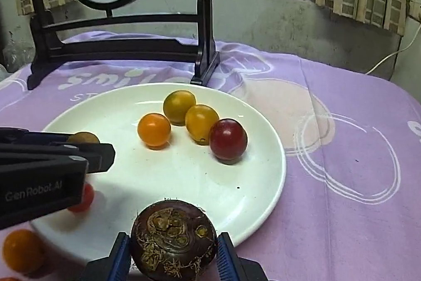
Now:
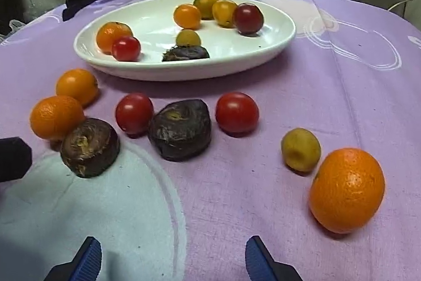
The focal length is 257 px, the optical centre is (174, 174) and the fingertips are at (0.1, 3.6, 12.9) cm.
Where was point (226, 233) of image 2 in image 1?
out of view
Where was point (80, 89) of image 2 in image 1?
[26, 259]
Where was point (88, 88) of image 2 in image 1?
[35, 256]
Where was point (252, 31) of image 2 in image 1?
[232, 158]
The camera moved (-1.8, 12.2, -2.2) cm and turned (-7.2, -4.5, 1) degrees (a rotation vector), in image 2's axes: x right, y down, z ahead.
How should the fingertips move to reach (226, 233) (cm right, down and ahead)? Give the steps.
Same point in image 1: out of view, so can't triangulate
Estimated depth: about 13.4 cm
Right of the camera: about 2.8 cm
Down from the camera: about 3.2 cm
From the fingertips = (right, down, depth) - fingertips = (2.8, 3.2, 13.4) - (0.1, 3.6, 12.9) = (2.7, -0.4, 0.5) cm
Between the fingers? maybe
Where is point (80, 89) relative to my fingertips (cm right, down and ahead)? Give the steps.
Same point in image 1: (26, 259)
Lens distortion: too large to triangulate
Estimated depth: about 20.7 cm
Right of the camera: about -8.3 cm
Down from the camera: about -7.5 cm
From the fingertips = (right, down, depth) - fingertips = (-8.3, -7.5, 20.7) - (0.1, 3.6, 12.9) = (-8.4, -11.1, 7.8) cm
Between the fingers? no
